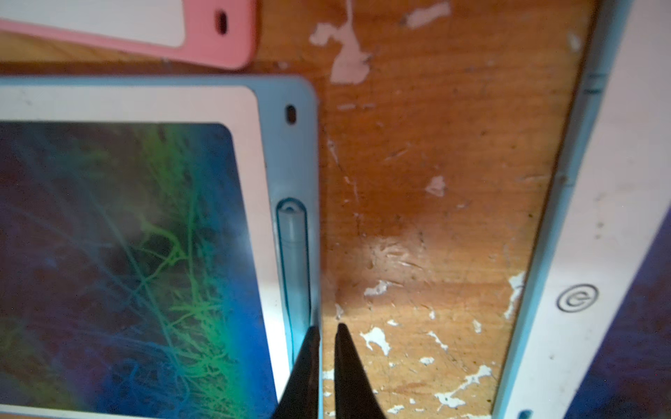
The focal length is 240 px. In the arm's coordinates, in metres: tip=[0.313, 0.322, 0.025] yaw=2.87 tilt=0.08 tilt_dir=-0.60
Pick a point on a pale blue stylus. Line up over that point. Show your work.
Pale blue stylus: at (293, 247)
Going straight down, the gripper lands at: (332, 319)
Gap right in the picture ≈ -0.014 m
Gap up in the picture ≈ 0.038 m
Picture right, in the arm's axes = (cos(yaw), sin(yaw)) = (cos(2.87), sin(2.87)) = (-0.963, 0.268)
Picture up, in the arm's axes = (-sin(yaw), cos(yaw)) = (-0.268, -0.963)
Move = gap right × picture right + gap up × picture up = -0.014 × (-0.963, 0.268) + 0.038 × (-0.268, -0.963) = (0.003, -0.040) m
Goal = tip + move = (0.313, 0.322) + (0.003, -0.040) = (0.316, 0.282) m
Distance to move = √(0.003² + (-0.040)²) = 0.040 m
Already lined up (within 0.02 m)? 0.040 ≥ 0.02, so no
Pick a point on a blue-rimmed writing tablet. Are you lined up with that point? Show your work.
Blue-rimmed writing tablet: at (127, 236)
Going straight down, the gripper lands at: (332, 319)
Gap right in the picture ≈ -0.075 m
Gap up in the picture ≈ 0.040 m
Picture right, in the arm's axes = (cos(yaw), sin(yaw)) = (cos(2.87), sin(2.87)) = (-0.963, 0.268)
Picture up, in the arm's axes = (-sin(yaw), cos(yaw)) = (-0.268, -0.963)
Move = gap right × picture right + gap up × picture up = -0.075 × (-0.963, 0.268) + 0.040 × (-0.268, -0.963) = (0.062, -0.059) m
Goal = tip + move = (0.313, 0.322) + (0.062, -0.059) = (0.375, 0.263) m
Distance to move = √(0.062² + (-0.059)²) = 0.086 m
Lined up (within 0.02 m)? 0.086 ≥ 0.02, so no
